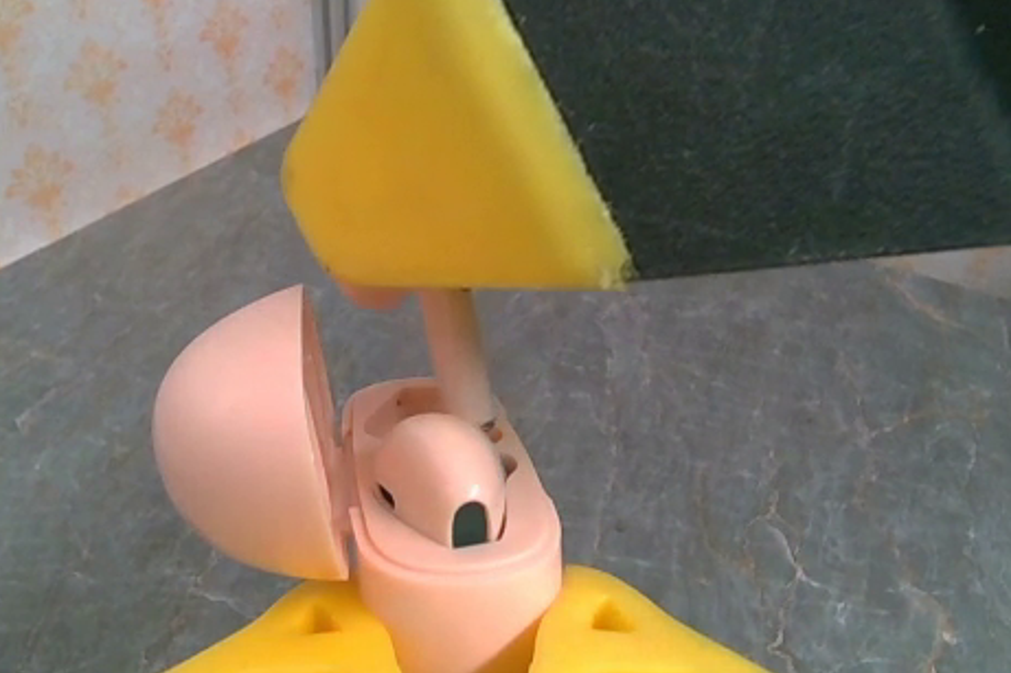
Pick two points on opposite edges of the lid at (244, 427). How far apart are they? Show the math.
Physical size ≈ 2.5 cm
Edges: (233, 314), (258, 567)
Size in the image = sqrt((258 - 233)^2 + (567 - 314)^2) = 254 px
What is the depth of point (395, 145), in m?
0.079
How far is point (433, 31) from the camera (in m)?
0.070
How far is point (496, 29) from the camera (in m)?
0.068
